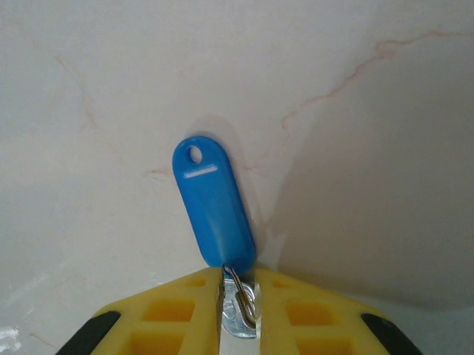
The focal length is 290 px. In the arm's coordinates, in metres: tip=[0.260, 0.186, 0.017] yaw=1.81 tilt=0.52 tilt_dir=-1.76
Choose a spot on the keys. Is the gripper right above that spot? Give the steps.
Keys: at (213, 208)
Going straight down, the gripper lands at: (239, 281)
Gap right in the image ≈ -0.010 m
Gap up in the image ≈ 0.023 m
Image right, in the arm's axes = (cos(yaw), sin(yaw)) = (cos(1.81), sin(1.81)) = (-0.237, 0.972)
Image up, in the arm's axes = (-sin(yaw), cos(yaw)) = (-0.972, -0.237)
Move = gap right × image right + gap up × image up = -0.010 × (-0.237, 0.972) + 0.023 × (-0.972, -0.237) = (-0.020, -0.015) m
Goal = tip + move = (0.260, 0.186) + (-0.020, -0.015) = (0.240, 0.171) m
Length of the move = √((-0.020)² + (-0.015)²) = 0.025 m
Lined up (within 0.02 m)? 0.025 ≥ 0.02, so no
